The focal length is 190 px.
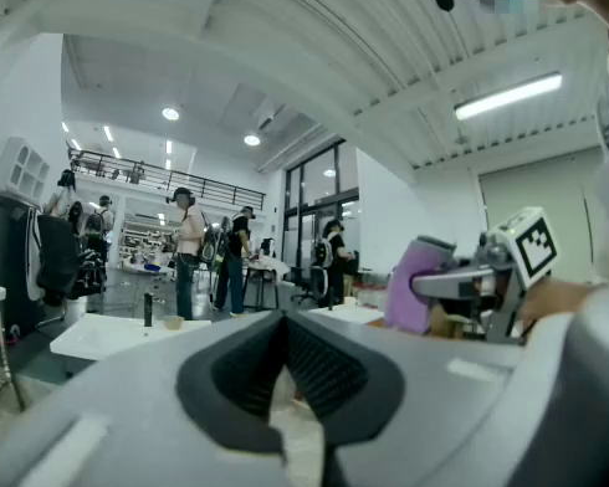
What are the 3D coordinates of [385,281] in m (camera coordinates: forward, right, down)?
(3.567, 1.569, 0.746)

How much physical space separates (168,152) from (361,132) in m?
8.034

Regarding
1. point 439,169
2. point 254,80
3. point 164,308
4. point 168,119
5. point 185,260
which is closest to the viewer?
point 254,80

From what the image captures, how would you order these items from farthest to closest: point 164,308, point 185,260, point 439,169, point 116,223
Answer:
point 116,223 > point 439,169 > point 164,308 > point 185,260

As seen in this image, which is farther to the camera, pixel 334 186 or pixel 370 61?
pixel 334 186

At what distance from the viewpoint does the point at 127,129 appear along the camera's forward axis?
14.685 feet

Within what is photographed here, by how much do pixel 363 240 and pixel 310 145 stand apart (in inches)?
141.79

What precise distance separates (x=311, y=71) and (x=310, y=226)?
487.0cm

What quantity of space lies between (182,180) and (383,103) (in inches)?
273.51

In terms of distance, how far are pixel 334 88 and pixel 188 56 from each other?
145.6cm

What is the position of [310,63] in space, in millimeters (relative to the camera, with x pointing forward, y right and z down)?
(1297, 107, -1653)

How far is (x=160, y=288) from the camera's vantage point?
3.191 meters

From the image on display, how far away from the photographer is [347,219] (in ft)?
16.607

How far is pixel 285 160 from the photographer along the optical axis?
6676 millimetres

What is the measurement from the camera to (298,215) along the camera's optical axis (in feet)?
21.141

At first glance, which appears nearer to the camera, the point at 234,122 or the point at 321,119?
the point at 321,119

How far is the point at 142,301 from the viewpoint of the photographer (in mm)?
2277

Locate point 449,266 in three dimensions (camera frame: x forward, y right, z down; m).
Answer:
(0.215, 0.184, 0.033)

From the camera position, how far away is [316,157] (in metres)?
6.108

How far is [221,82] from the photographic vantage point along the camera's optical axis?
392.9 cm

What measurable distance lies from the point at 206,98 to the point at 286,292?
649.1 centimetres

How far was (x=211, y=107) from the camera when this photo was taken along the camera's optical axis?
4.829 meters

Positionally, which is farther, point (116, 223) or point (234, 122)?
point (234, 122)
